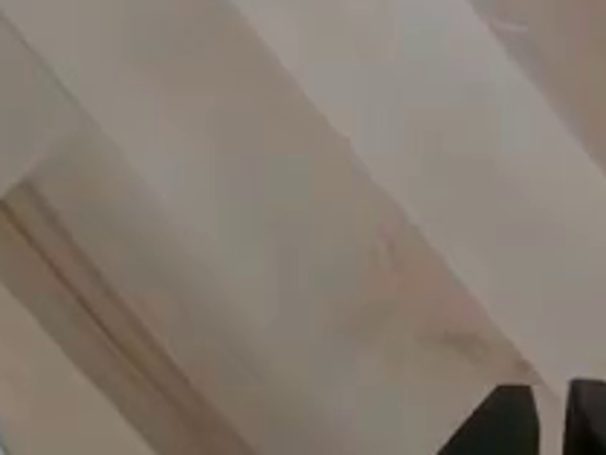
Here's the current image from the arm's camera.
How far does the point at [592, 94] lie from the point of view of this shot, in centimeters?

22.1

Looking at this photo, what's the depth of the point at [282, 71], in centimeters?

23.1

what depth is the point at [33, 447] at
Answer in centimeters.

24.9

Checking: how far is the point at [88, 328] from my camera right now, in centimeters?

24.3

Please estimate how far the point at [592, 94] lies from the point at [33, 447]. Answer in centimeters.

16.5

